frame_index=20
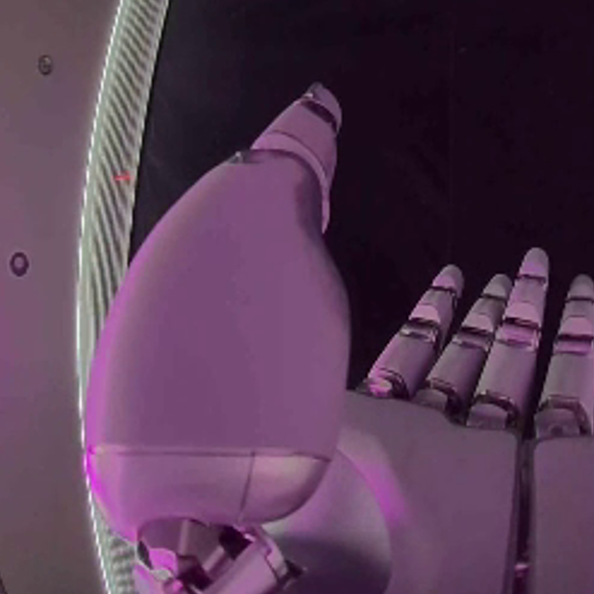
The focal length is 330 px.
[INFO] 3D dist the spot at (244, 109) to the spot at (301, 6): 27.2 cm.
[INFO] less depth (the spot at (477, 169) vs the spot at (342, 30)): The spot at (477, 169).
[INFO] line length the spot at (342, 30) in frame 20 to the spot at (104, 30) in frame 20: 118.0 cm.
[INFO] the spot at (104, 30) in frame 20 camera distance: 110.9 cm.
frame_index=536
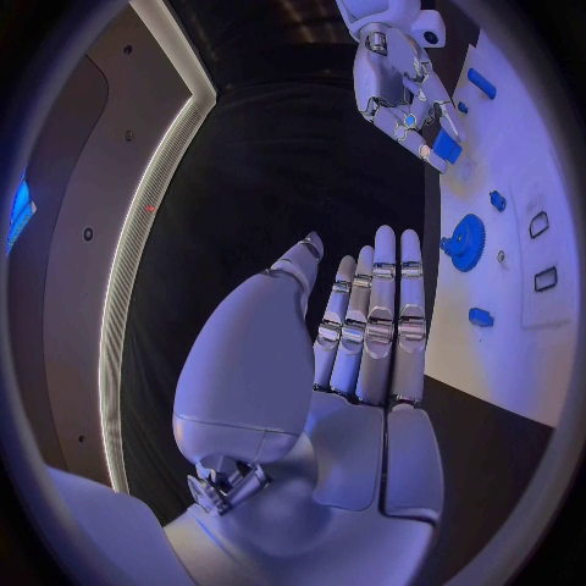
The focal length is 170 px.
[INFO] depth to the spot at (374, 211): 54.7 cm.
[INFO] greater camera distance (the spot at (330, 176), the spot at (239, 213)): The spot at (239, 213).
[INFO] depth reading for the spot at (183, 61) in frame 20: 105.3 cm.
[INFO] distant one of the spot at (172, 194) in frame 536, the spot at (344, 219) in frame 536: The spot at (172, 194) in frame 536.
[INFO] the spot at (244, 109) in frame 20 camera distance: 82.3 cm.
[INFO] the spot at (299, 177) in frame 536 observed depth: 65.1 cm.
